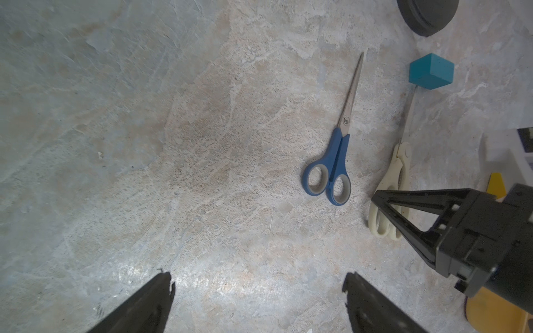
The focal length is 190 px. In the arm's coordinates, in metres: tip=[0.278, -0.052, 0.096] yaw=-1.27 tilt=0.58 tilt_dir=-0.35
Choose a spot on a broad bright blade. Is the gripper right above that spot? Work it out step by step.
Broad bright blade: at (345, 120)
Where the gripper would land: (225, 229)
Gap right in the picture ≈ 0.134 m
Gap up in the picture ≈ 0.105 m
Picture right, in the arm's axes = (cos(yaw), sin(yaw)) = (cos(-1.27), sin(-1.27)) = (0.296, -0.955)
Picture up, in the arm's axes = (-sin(yaw), cos(yaw)) = (0.955, 0.296)
Move = gap right * picture right + gap up * picture up = 0.134 * (0.296, -0.955) + 0.105 * (0.955, 0.296) = (0.140, -0.097) m
Target = tip + move = (0.278, -0.052) + (0.140, -0.097) = (0.418, -0.149) m
Distance to move = sqrt(0.140^2 + (-0.097)^2) = 0.170 m
Lined up (within 0.02 m)? 0.170 >= 0.02, so no
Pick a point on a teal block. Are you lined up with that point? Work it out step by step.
Teal block: at (430, 70)
Where the gripper would land: (225, 229)
Gap right in the picture ≈ 0.249 m
Gap up in the picture ≈ 0.169 m
Picture right, in the arm's axes = (cos(yaw), sin(yaw)) = (cos(-1.27), sin(-1.27)) = (0.296, -0.955)
Picture up, in the arm's axes = (-sin(yaw), cos(yaw)) = (0.955, 0.296)
Move = gap right * picture right + gap up * picture up = 0.249 * (0.296, -0.955) + 0.169 * (0.955, 0.296) = (0.235, -0.188) m
Target = tip + move = (0.278, -0.052) + (0.235, -0.188) = (0.513, -0.240) m
Distance to move = sqrt(0.235^2 + (-0.188)^2) = 0.301 m
Lined up (within 0.02 m)? 0.301 >= 0.02, so no
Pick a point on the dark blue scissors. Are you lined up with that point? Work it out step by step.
Dark blue scissors: at (330, 164)
Where the gripper would land: (225, 229)
Gap right in the picture ≈ 0.112 m
Gap up in the picture ≈ 0.058 m
Picture right, in the arm's axes = (cos(yaw), sin(yaw)) = (cos(-1.27), sin(-1.27)) = (0.296, -0.955)
Picture up, in the arm's axes = (-sin(yaw), cos(yaw)) = (0.955, 0.296)
Move = gap right * picture right + gap up * picture up = 0.112 * (0.296, -0.955) + 0.058 * (0.955, 0.296) = (0.089, -0.090) m
Target = tip + move = (0.278, -0.052) + (0.089, -0.090) = (0.367, -0.142) m
Distance to move = sqrt(0.089^2 + (-0.090)^2) = 0.127 m
Lined up (within 0.02 m)? 0.127 >= 0.02, so no
